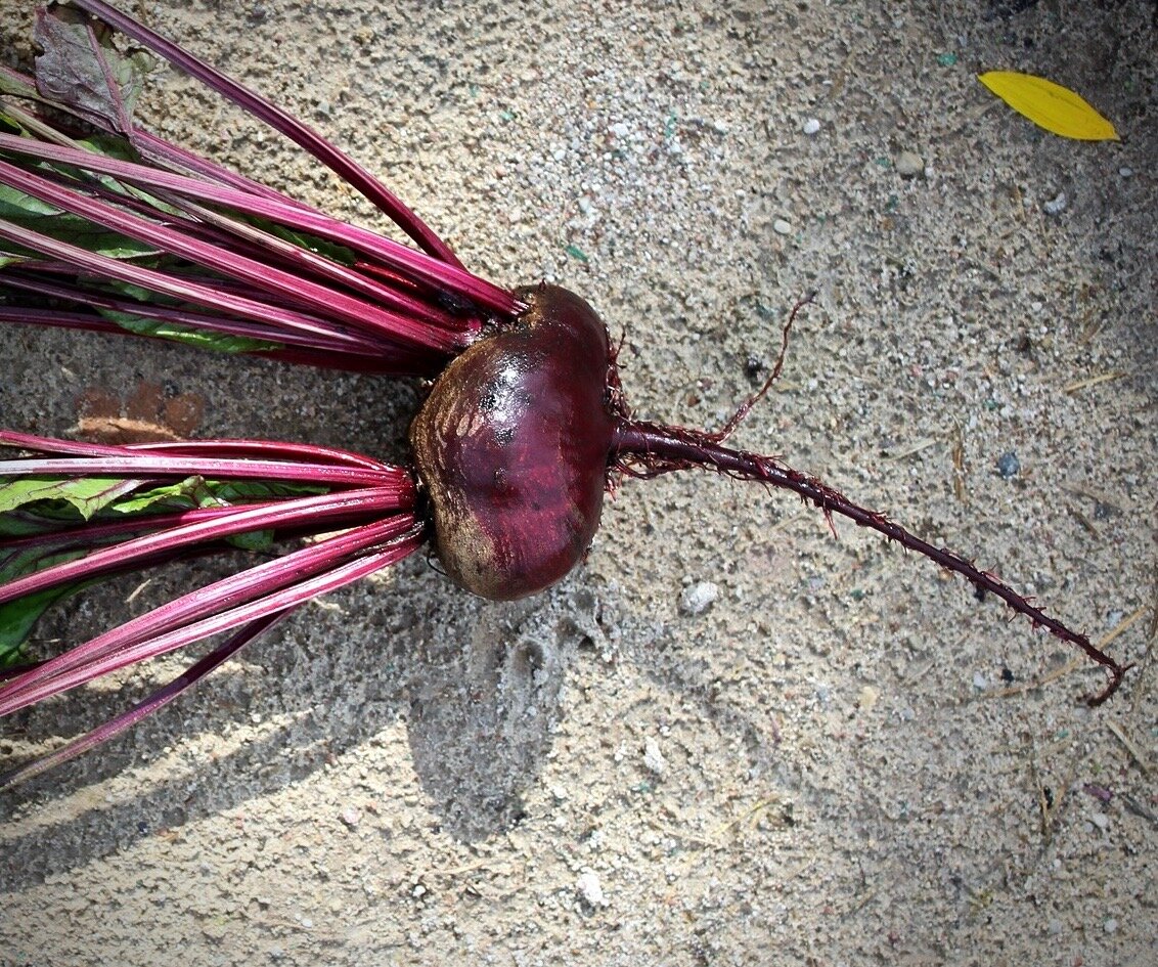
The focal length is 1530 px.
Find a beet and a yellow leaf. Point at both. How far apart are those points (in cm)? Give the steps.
Beet: pixel (519, 448), depth ~ 33.8 cm
Yellow leaf: pixel (1050, 105), depth ~ 39.3 cm
Offset across the image ~ 16.1 cm
Depth offset = 39.3 - 33.8 = 5.5 cm
Straight-line distance = sqrt(offset across the image**2 + depth offset**2) = sqrt(16.1**2 + 5.5**2) = 17.0 cm
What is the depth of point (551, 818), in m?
0.379
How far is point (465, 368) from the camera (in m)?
0.344
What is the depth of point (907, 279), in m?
0.390
